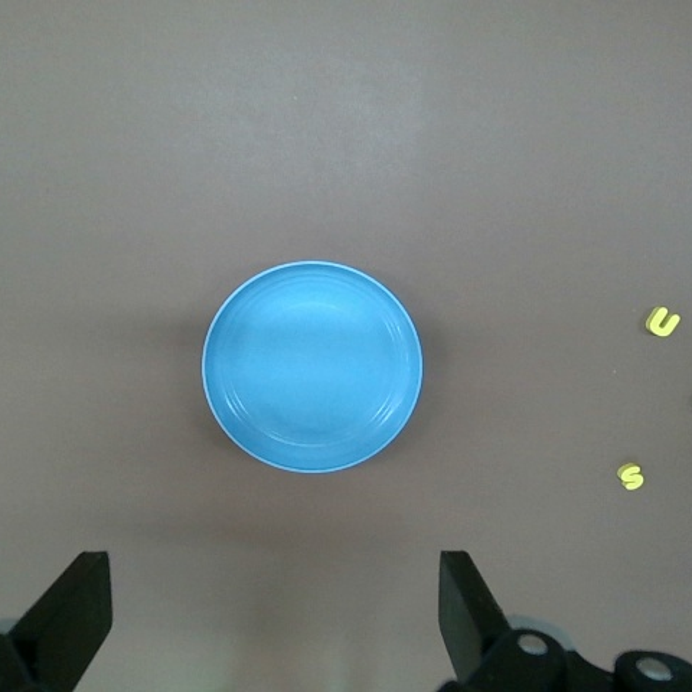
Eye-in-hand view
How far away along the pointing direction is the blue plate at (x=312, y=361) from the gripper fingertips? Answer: 35.7 cm.
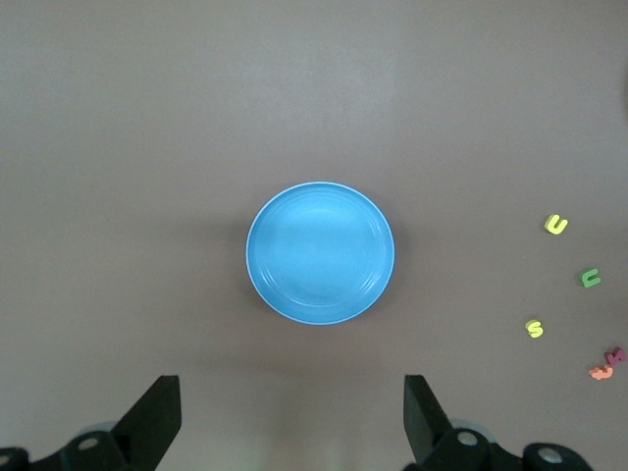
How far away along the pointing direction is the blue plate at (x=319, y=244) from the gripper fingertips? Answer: 36.0 cm.
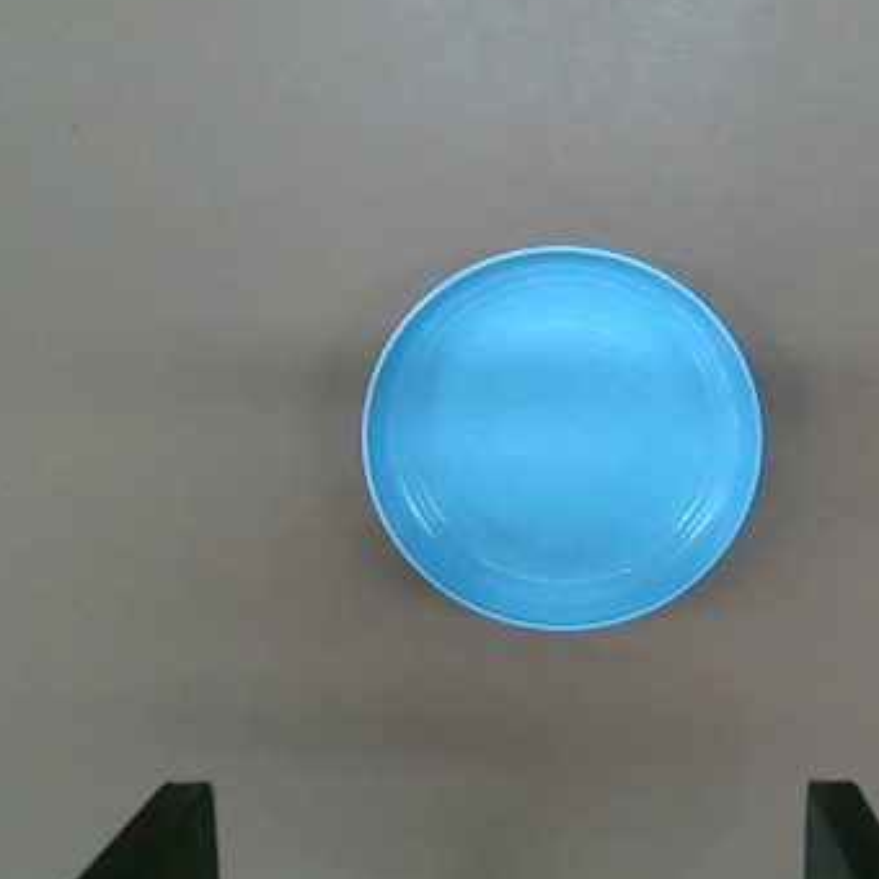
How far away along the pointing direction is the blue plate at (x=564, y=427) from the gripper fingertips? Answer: 35.1 cm.
